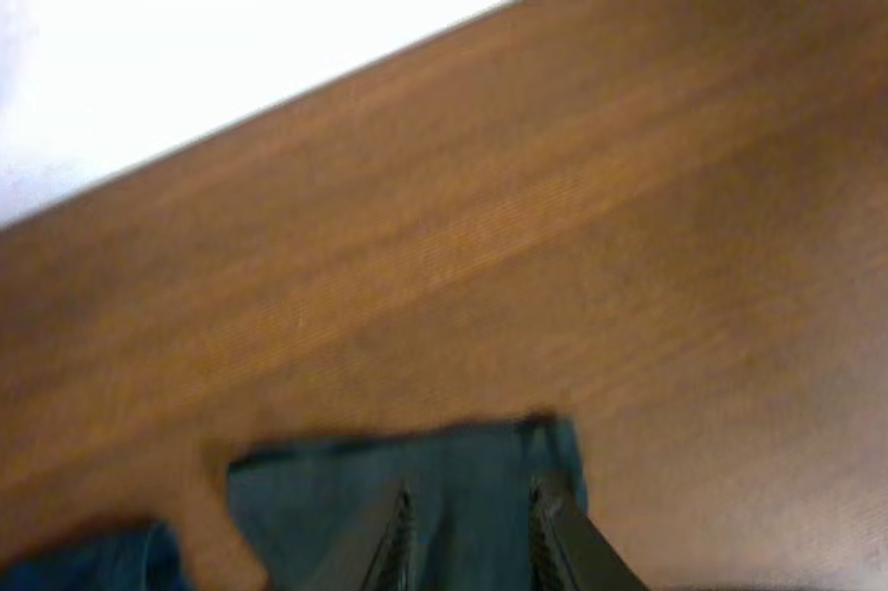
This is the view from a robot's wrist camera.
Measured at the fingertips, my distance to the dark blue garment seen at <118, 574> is 274 millimeters.
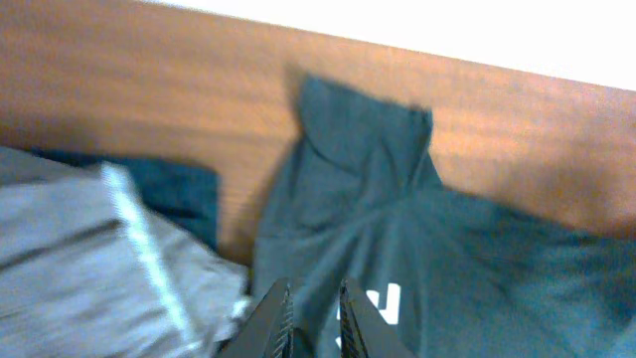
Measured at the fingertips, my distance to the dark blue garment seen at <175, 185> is 292 millimeters.
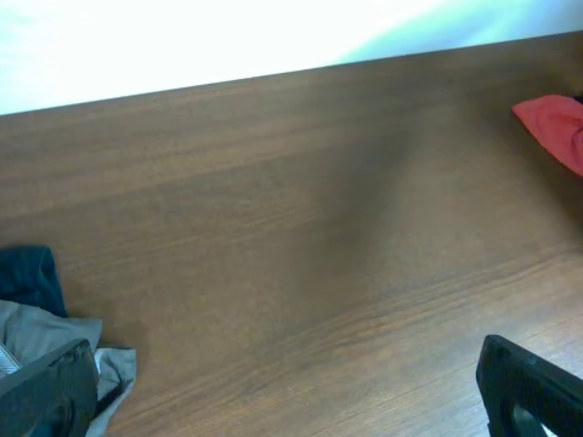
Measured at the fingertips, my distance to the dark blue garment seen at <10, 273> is 430 millimeters.
